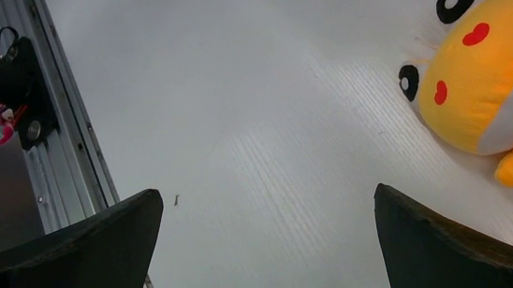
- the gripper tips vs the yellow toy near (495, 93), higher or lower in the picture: Lower.
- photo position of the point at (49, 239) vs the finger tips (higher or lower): Lower.
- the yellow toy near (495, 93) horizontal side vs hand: Right.
